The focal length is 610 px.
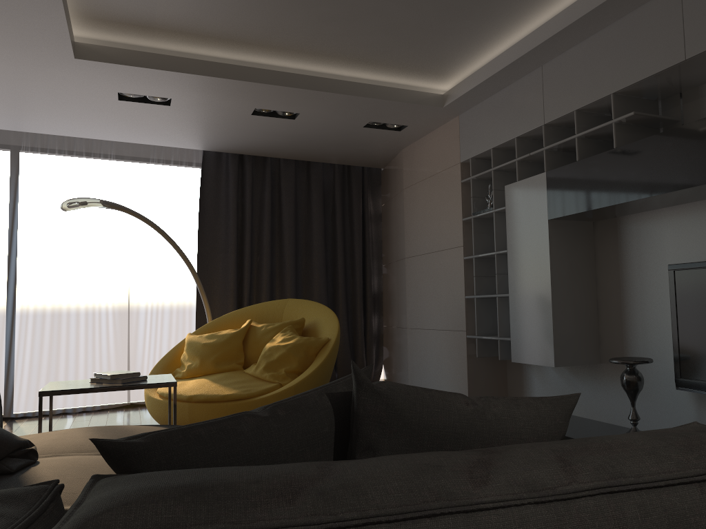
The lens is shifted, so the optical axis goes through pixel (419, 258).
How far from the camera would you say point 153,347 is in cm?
604

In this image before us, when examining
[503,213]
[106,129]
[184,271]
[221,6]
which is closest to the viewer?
[221,6]

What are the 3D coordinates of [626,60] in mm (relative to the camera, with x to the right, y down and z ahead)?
(1149, -1102, 3368)

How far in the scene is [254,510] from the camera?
72cm

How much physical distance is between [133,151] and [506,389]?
4.33 meters

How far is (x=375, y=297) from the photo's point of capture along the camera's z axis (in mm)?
7017

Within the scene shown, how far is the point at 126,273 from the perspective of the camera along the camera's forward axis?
598cm

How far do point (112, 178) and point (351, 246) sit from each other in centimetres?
252

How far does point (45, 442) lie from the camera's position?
2262mm

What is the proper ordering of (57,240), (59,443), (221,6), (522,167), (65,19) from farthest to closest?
(57,240) → (522,167) → (221,6) → (65,19) → (59,443)

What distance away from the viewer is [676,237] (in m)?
3.52

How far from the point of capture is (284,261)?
6440mm

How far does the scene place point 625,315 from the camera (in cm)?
387

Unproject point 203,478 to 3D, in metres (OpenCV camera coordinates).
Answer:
(-0.28, 0.28, 0.77)

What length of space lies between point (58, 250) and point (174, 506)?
19.4 ft

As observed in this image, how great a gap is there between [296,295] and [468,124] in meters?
2.75

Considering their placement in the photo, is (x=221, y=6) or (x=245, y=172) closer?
(x=221, y=6)

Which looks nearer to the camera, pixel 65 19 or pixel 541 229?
pixel 65 19

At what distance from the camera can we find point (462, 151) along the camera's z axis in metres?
5.02

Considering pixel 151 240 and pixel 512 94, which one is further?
pixel 151 240

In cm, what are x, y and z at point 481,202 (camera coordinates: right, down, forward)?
(50, -46, 491)

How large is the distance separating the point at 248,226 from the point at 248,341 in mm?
1926

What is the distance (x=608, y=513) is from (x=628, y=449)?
0.46 ft
